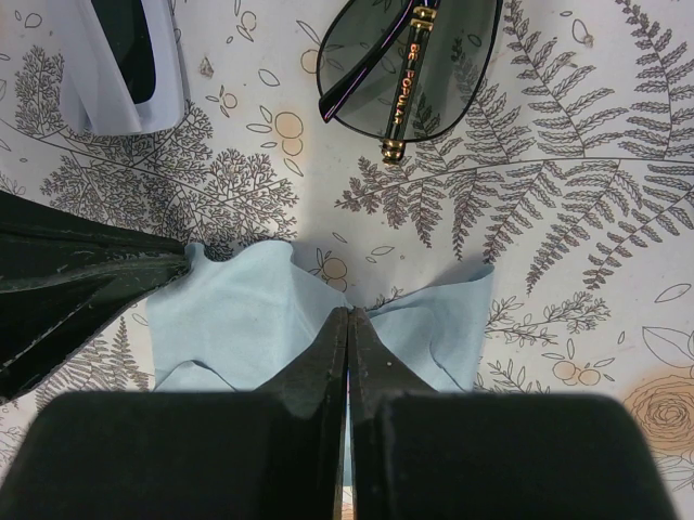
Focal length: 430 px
**Does the spot at pixel (220, 74) or the spot at pixel (189, 289) sit farther from the camera?
A. the spot at pixel (220, 74)
B. the spot at pixel (189, 289)**
B.

**how far is the spot at pixel (441, 143) from the spot at pixel (650, 208) in real life
A. 15.5 centimeters
B. 7.6 centimeters
C. 3.7 centimeters**
B.

**distance from camera to the spot at pixel (676, 319)?
A. 16.0 centimeters
B. 9.2 centimeters**
A.

